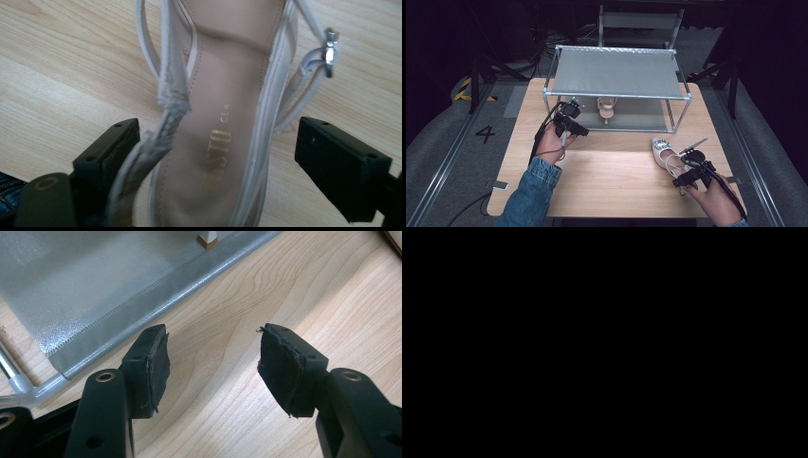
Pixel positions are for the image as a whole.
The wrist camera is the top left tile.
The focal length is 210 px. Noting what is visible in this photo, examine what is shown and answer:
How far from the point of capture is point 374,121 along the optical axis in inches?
5.88

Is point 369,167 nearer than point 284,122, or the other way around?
point 369,167

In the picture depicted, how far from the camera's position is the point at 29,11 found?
140mm

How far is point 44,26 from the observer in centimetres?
14.1

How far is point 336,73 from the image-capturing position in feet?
0.475

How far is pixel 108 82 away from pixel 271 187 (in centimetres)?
14.3

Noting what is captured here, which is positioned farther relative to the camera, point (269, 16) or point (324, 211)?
point (324, 211)

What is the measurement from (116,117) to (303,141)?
123mm

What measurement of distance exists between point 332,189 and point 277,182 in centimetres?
8.5

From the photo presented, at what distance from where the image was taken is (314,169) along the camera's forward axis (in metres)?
0.085

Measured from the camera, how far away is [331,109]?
0.148m

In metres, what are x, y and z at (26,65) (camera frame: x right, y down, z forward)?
(-0.124, -0.035, 0.145)

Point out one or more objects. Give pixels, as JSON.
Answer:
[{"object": "insole", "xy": [222, 117]}, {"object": "strap", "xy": [163, 128]}]

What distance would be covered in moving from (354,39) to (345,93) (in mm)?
37

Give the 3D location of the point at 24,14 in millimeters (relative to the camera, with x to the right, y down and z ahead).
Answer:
(-120, -68, 141)

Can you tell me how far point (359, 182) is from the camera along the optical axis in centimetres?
6.4

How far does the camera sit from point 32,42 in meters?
0.143

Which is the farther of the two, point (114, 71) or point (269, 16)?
point (114, 71)
